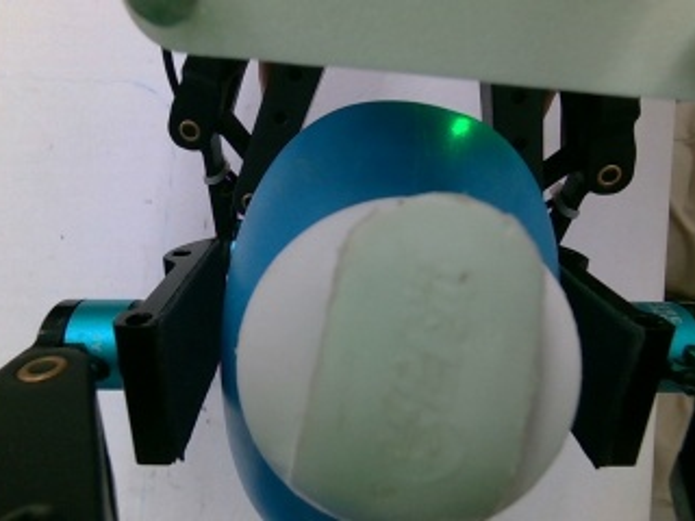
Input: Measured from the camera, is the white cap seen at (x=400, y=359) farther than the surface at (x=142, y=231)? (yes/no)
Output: No.
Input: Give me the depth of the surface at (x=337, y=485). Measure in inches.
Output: The range from the camera to the surface at (x=337, y=485) is 2.2 in.
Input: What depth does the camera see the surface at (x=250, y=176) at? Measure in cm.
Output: The surface at (x=250, y=176) appears at a camera distance of 11.3 cm.
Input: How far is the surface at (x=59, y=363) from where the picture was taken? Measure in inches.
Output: The depth of the surface at (x=59, y=363) is 2.6 in.
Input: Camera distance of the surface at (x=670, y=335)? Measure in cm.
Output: Seen from the camera, the surface at (x=670, y=335) lies at a depth of 7.4 cm.
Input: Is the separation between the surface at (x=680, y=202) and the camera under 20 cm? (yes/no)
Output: No.
